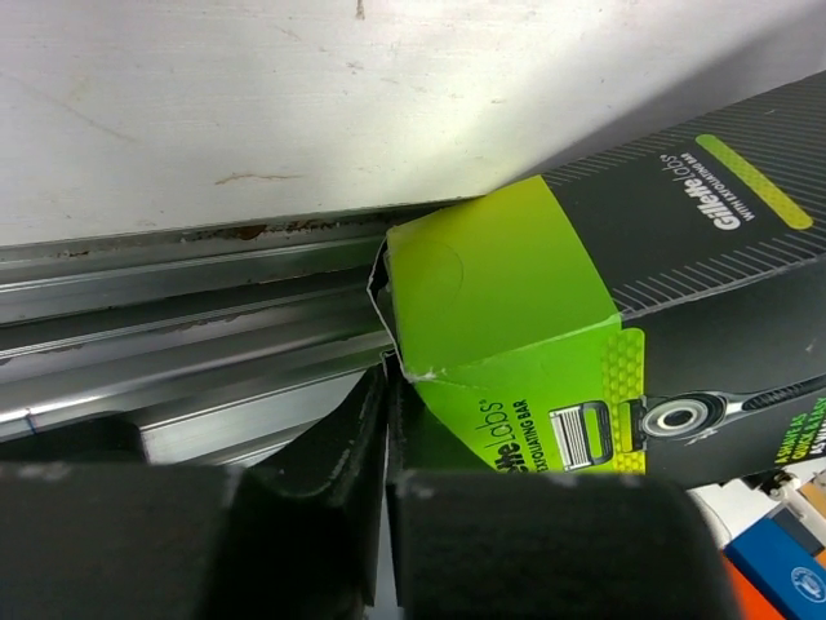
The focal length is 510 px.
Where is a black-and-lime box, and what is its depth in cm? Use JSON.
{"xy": [614, 313], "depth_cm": 10.0}
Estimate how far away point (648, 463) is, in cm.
13.2
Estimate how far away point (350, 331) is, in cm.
15.2
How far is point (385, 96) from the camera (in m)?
0.102
